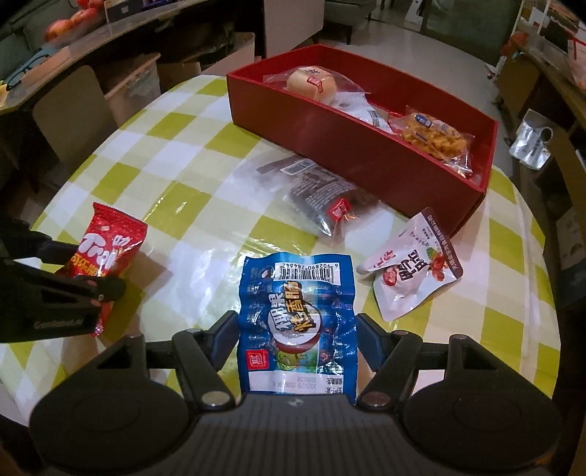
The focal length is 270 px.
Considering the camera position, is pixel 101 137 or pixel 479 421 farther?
pixel 101 137

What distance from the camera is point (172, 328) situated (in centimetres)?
19.4

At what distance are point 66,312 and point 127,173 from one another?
22.8 centimetres

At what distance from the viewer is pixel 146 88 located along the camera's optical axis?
1.294ft

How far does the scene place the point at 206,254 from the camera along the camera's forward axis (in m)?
0.223

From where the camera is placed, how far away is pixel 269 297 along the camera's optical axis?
14.2cm

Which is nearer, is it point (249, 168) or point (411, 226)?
point (411, 226)

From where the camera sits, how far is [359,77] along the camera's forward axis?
1.073 ft

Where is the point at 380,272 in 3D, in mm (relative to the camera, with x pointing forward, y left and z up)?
(202, -65, -14)

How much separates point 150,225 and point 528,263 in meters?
0.402

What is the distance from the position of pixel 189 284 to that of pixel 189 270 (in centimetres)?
1.2

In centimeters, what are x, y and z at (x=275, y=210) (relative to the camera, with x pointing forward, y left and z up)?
(24.3, 1.8, 4.0)

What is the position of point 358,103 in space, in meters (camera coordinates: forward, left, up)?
(0.293, -0.078, 0.186)

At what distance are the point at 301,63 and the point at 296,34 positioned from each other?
725mm

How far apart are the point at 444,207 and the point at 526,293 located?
0.137 m

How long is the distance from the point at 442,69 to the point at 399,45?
32.3cm

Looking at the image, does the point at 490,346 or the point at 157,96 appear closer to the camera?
the point at 490,346

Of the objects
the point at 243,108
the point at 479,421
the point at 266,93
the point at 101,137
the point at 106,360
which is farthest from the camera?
the point at 101,137

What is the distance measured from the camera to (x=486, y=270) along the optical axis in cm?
21.5

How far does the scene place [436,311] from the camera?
7.77 inches

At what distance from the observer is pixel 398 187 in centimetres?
22.2

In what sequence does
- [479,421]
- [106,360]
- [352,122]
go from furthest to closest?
1. [352,122]
2. [106,360]
3. [479,421]

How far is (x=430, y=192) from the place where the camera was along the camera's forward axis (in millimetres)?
202
